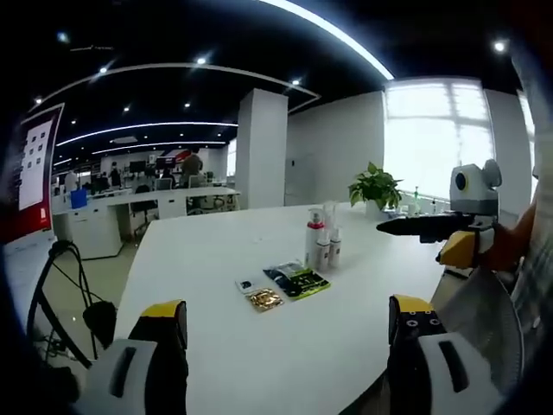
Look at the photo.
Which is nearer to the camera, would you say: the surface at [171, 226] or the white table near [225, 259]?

That would be the white table near [225, 259].

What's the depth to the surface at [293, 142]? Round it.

Maybe 3.9 metres.

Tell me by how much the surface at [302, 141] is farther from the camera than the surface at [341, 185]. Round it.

Just about 0.6 metres.

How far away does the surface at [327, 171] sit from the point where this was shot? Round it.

I'd say 3.2 metres.

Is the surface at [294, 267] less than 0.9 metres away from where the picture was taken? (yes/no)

Yes.

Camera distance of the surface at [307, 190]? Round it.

About 3.7 metres from the camera.

